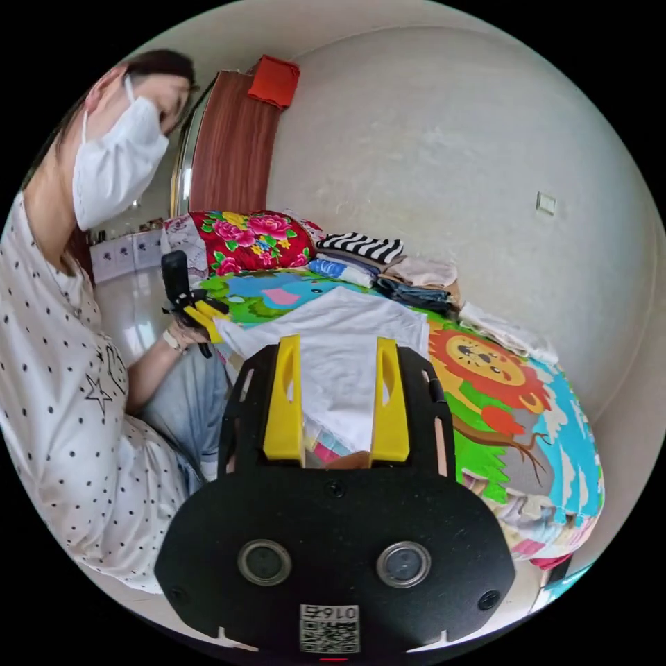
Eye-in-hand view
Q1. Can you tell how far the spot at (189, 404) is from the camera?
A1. 0.532 m.

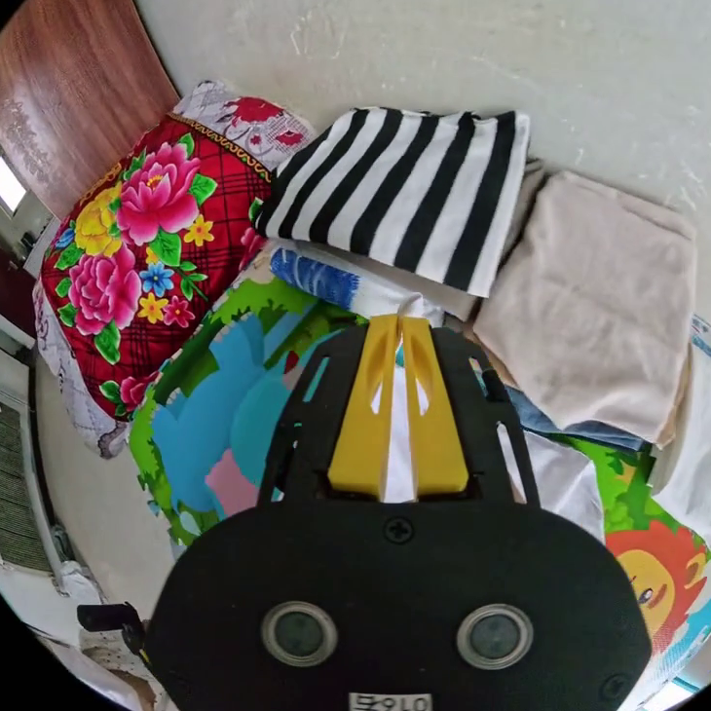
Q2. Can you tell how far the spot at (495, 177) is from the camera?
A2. 0.364 m.

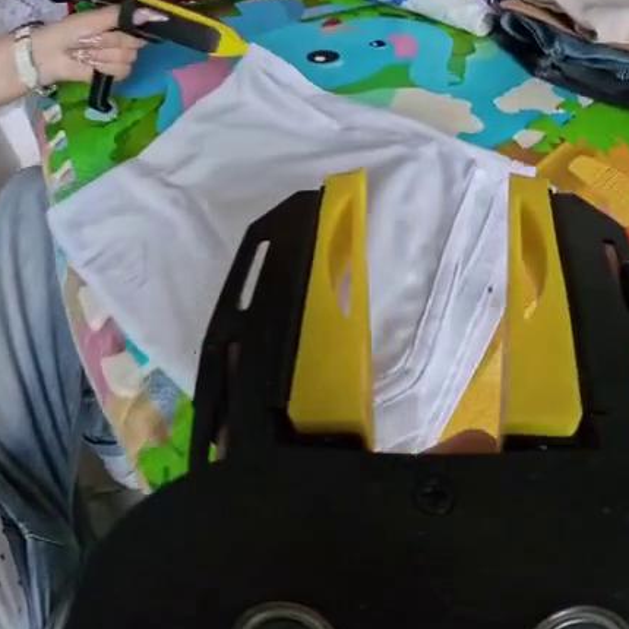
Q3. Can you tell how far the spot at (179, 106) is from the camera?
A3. 0.626 m.

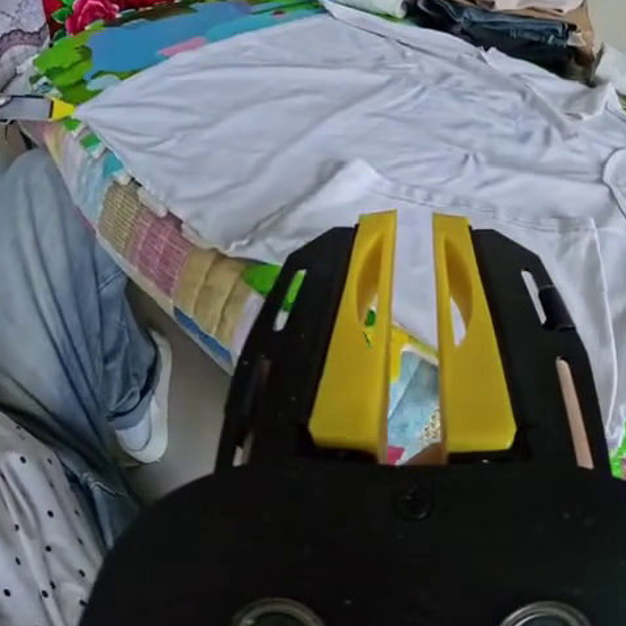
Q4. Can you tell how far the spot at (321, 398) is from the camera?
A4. 0.073 m.

